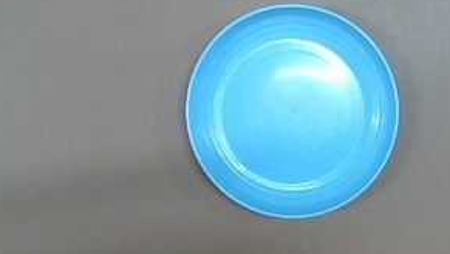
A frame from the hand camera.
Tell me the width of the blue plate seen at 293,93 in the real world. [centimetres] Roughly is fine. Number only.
20
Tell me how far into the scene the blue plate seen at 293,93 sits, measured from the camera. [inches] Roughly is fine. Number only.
22
